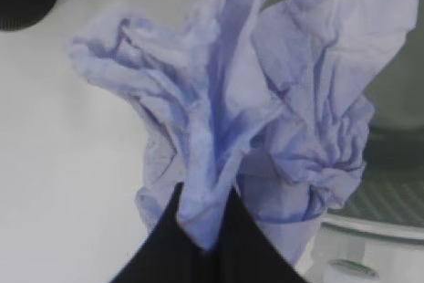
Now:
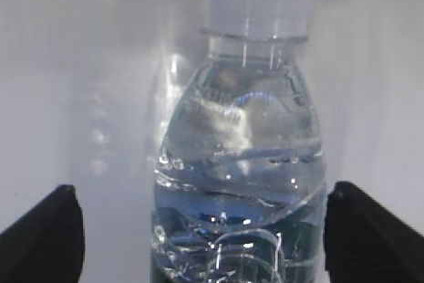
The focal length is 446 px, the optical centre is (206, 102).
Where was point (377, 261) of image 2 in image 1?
on the gripper
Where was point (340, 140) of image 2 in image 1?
out of view
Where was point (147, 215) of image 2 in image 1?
out of view
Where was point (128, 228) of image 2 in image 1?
out of view
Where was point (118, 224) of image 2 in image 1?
out of view
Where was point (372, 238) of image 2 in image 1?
on the gripper
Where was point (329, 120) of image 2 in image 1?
out of view
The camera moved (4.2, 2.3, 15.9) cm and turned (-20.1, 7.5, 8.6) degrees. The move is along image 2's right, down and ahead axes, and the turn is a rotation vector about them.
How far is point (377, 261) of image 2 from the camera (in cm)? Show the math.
Same point in image 1: it moves with the camera, so can't triangulate
Depth by eye: about 8.9 cm
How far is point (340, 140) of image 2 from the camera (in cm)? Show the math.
Same point in image 1: out of view, so can't triangulate
Depth by eye: about 18.5 cm
